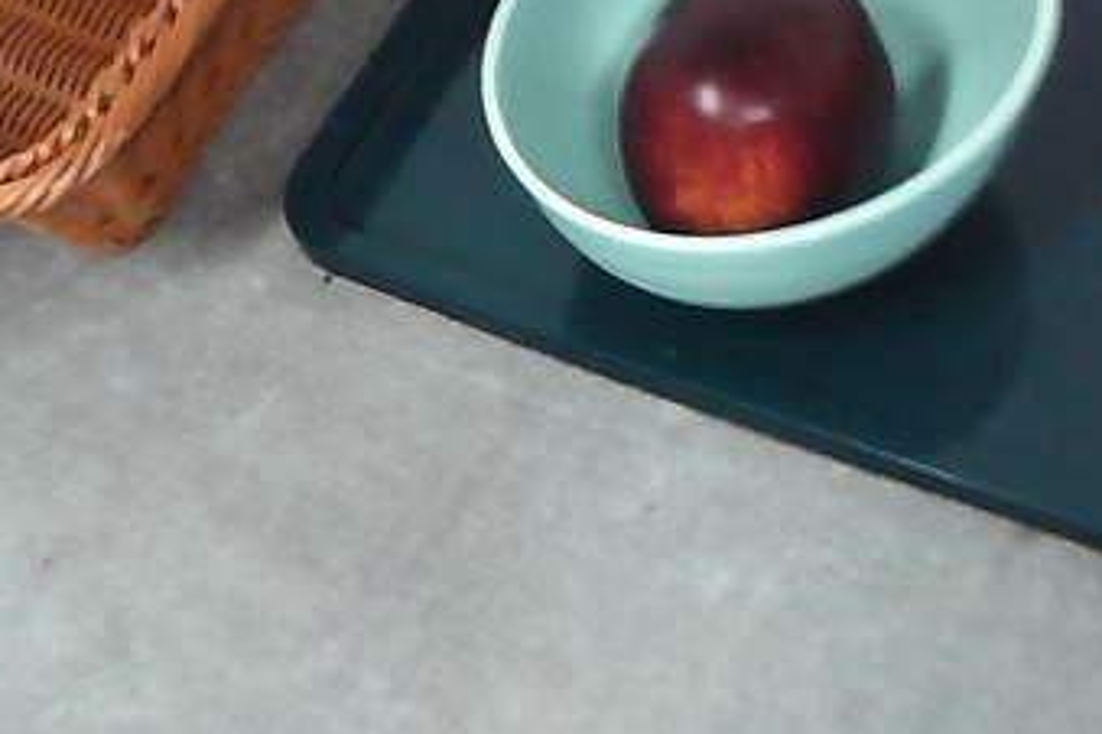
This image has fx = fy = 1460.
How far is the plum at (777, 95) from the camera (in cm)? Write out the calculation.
Actual size ≈ 5.8 cm
Opposite edges: (625, 95), (892, 95)
Apparent size = 892 - 625 = 267 px
Distance = focal length × actual size / apparent size = 1460 × 5.8 / 267 = 31.7 cm
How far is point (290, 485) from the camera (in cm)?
38.1
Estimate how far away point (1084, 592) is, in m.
0.30
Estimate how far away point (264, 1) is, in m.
0.43
